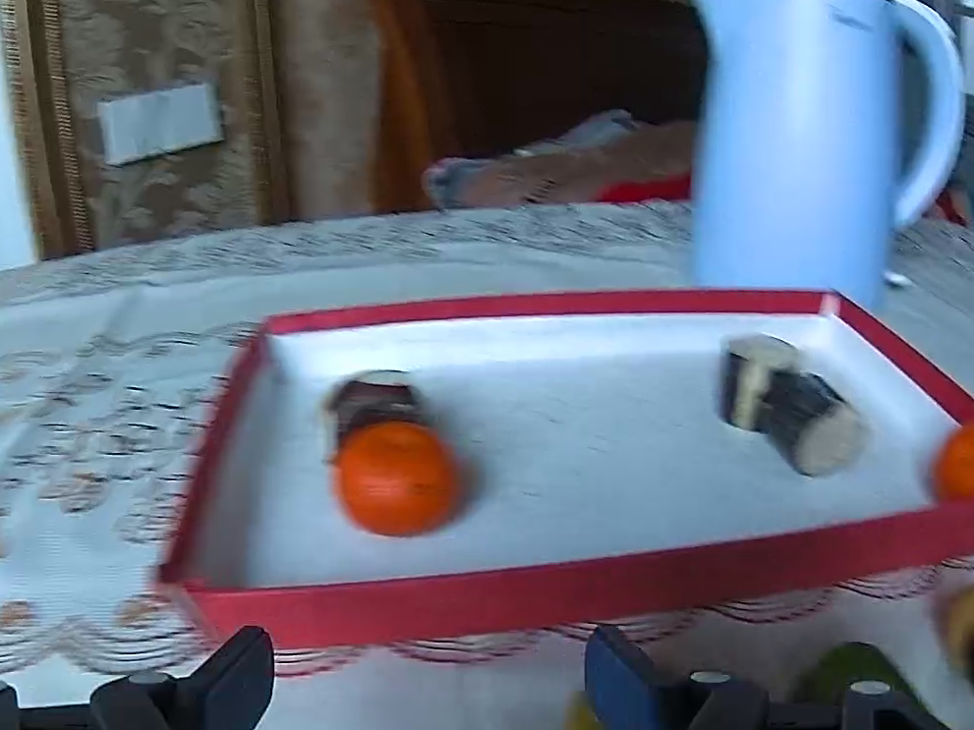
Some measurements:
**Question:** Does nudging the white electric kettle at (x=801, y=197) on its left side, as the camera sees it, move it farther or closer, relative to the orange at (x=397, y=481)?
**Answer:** farther

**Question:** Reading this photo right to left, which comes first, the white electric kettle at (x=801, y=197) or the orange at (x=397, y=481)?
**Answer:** the white electric kettle

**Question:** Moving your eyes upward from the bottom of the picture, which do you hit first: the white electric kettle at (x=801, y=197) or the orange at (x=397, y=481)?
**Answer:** the orange

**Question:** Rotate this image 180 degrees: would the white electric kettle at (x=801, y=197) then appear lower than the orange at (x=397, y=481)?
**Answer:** yes

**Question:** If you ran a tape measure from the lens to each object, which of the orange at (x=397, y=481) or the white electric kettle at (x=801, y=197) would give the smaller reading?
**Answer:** the orange

